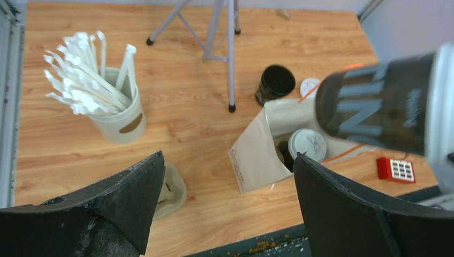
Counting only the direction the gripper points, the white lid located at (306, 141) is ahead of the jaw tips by 9.1 in.
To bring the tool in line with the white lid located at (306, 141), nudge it right.
